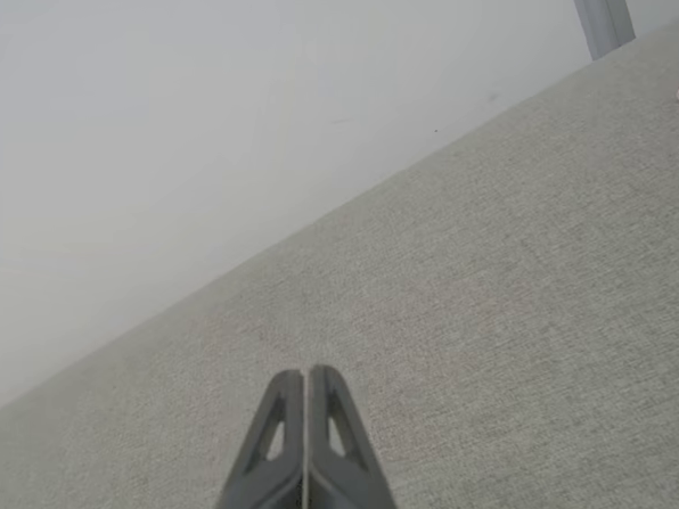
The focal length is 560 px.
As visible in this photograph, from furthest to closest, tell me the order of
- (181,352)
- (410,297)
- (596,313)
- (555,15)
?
(555,15) > (181,352) > (410,297) > (596,313)

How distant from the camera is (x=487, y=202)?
336 millimetres

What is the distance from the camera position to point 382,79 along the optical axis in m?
0.596

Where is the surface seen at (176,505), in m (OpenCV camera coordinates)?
(-0.082, 0.125, 0.269)

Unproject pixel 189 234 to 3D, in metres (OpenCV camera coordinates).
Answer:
(-0.177, -0.024, 0.652)

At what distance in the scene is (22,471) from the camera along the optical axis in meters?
0.381

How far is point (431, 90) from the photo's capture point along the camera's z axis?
23.93 inches

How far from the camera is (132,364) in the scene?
0.418 metres

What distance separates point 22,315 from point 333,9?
1.702 ft

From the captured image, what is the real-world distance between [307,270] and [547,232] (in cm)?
15.9

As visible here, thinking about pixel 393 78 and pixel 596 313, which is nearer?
pixel 596 313

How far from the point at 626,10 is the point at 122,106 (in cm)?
53.8

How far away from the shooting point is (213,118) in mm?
594

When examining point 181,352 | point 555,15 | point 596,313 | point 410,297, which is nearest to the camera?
point 596,313

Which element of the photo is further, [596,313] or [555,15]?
[555,15]

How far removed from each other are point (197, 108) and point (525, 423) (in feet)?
1.591

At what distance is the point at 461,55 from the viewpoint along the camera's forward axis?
0.595 metres

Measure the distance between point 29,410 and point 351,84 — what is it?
0.443m

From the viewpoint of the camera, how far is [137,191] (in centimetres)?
62.1

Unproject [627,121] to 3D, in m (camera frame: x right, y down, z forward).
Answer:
(0.159, -0.074, 0.330)

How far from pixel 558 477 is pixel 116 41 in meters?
0.542

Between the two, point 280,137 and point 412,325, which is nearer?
point 412,325

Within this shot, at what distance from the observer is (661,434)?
18.6 cm
